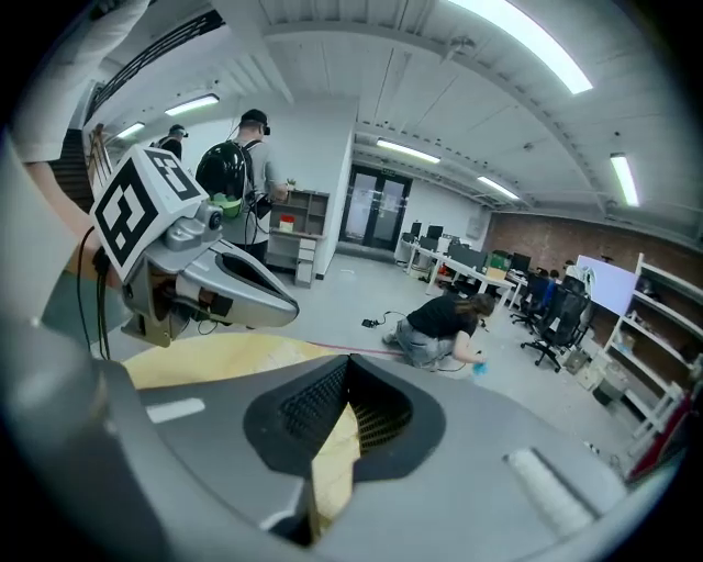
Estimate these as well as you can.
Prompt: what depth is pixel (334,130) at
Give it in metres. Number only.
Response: 2.00

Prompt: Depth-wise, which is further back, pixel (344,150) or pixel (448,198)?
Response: pixel (448,198)

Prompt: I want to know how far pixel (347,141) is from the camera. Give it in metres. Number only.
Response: 2.07

